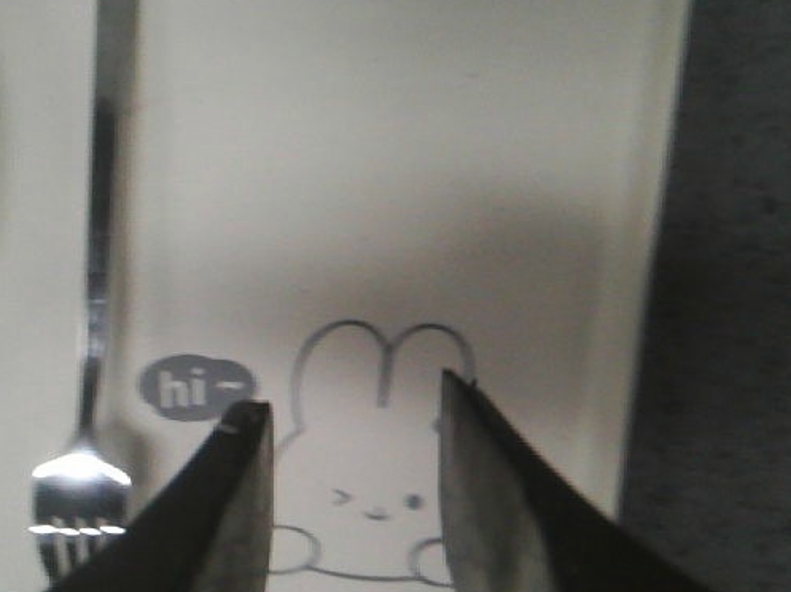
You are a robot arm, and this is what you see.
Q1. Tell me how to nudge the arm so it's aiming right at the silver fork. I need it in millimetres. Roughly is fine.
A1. left: 72 mm and down: 61 mm

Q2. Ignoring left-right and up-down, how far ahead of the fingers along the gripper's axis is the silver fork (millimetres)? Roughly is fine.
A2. roughly 70 mm

